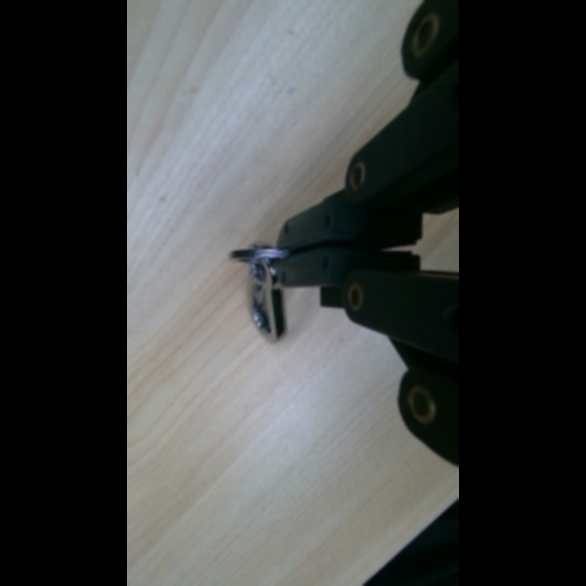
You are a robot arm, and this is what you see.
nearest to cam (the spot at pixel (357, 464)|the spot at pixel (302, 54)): the spot at pixel (302, 54)
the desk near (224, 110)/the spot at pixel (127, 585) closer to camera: the desk near (224, 110)
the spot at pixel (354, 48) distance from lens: 5.2 inches
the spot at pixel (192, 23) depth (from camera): 5.2 inches
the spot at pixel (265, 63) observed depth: 5.3 inches
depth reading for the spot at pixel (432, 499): 6.3 inches
